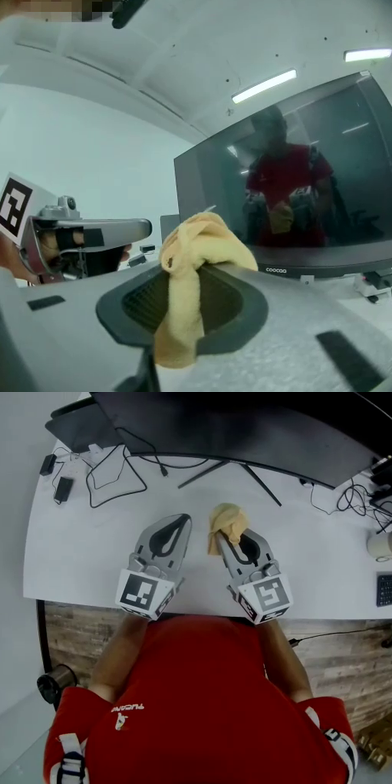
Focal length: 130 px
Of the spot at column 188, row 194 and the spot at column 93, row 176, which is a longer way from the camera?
spot at column 93, row 176
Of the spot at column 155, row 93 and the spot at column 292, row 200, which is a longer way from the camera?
spot at column 155, row 93
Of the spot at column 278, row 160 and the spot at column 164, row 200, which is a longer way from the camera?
spot at column 164, row 200
